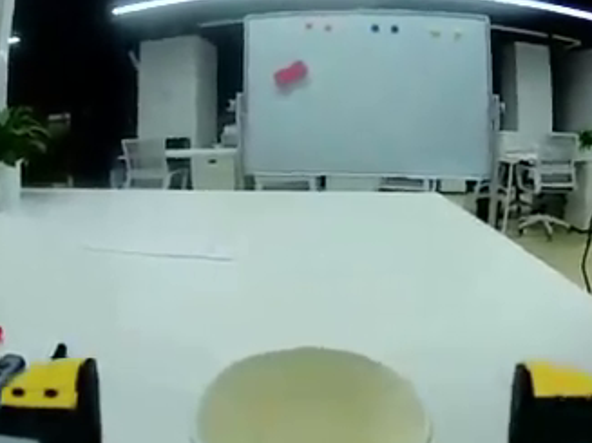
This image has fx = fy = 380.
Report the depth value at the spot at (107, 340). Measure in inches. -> 12.0 inches
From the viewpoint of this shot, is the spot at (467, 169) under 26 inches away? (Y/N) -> N
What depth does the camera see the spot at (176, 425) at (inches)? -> 8.3 inches
